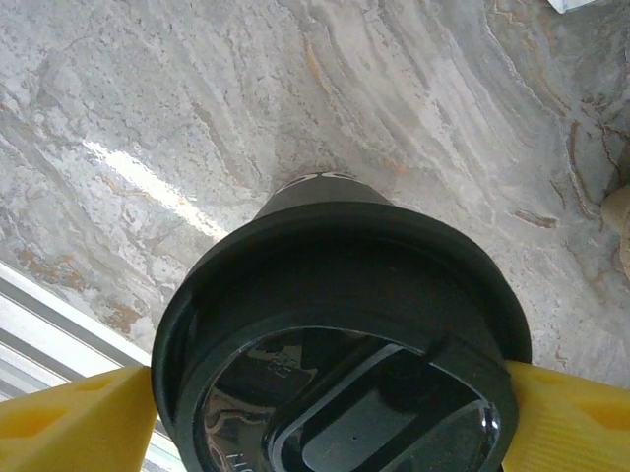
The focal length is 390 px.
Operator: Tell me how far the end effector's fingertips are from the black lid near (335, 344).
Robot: 19 mm
